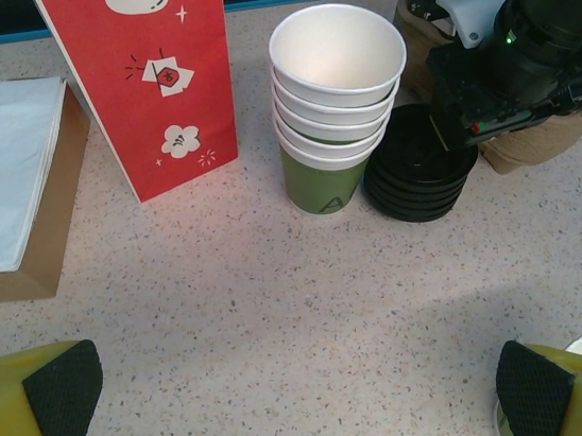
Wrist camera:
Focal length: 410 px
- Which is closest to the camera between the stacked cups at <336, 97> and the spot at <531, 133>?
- The stacked cups at <336, 97>
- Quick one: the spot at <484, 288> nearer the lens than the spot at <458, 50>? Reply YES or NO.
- NO
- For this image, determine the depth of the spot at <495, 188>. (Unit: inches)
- 16.4 in
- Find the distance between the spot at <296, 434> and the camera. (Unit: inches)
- 11.9 in
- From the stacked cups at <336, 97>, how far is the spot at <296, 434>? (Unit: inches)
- 9.4 in
